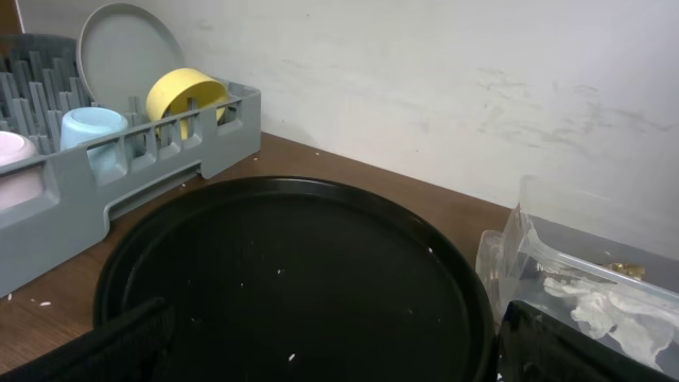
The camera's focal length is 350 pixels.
1. how about the spot at <243, 119>, is it farther than 1100 mm from the camera
Reply YES or NO.
NO.
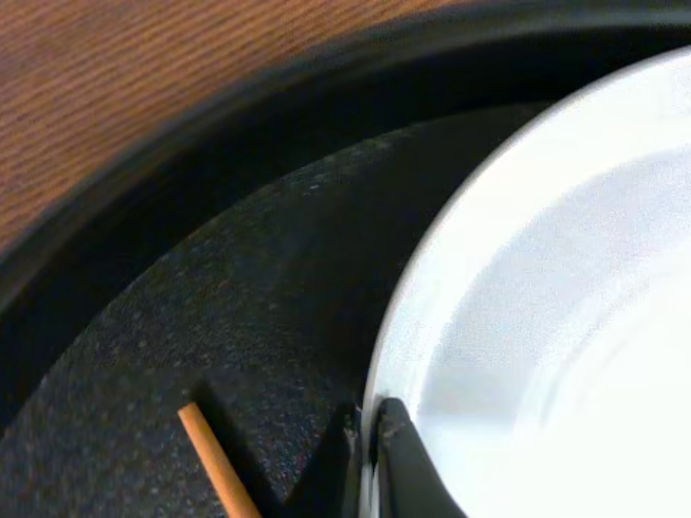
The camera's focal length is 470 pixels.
2. how about the spot at <464, 55>, is it farther than 70 mm from the camera
Reply YES or NO.
YES.
